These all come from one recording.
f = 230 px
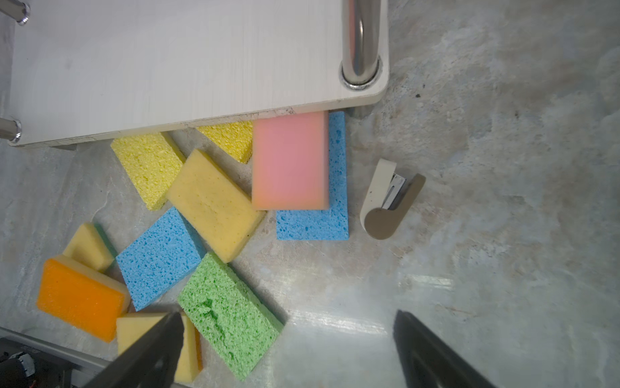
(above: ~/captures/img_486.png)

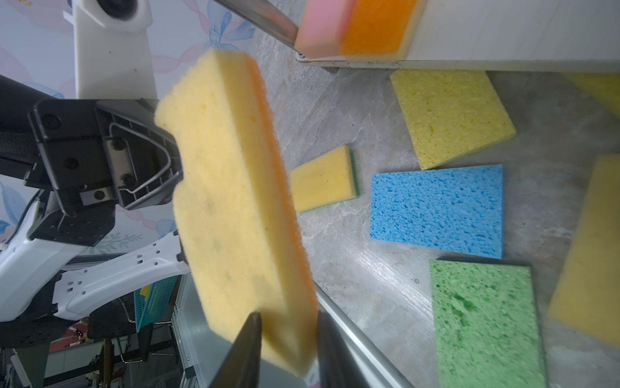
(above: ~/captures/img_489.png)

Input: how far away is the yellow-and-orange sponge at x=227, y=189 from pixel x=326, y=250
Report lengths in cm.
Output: Approximately 28.6 centimetres.
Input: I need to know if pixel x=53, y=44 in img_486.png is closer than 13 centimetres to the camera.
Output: No.
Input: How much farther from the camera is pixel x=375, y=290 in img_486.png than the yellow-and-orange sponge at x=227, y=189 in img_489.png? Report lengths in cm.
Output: 14.4 centimetres.
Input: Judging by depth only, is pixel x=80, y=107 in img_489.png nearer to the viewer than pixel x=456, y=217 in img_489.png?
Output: Yes.
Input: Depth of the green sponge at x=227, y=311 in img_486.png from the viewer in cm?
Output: Approximately 24.6 centimetres.
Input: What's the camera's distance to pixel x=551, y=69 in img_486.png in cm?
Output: Approximately 21.6 centimetres.
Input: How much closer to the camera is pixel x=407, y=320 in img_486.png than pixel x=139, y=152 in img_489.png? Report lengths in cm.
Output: 4.8 centimetres.
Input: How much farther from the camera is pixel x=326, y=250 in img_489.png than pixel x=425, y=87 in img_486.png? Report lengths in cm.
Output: 11.8 centimetres.
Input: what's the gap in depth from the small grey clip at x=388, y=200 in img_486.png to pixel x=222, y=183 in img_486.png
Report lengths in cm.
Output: Approximately 4.4 centimetres.
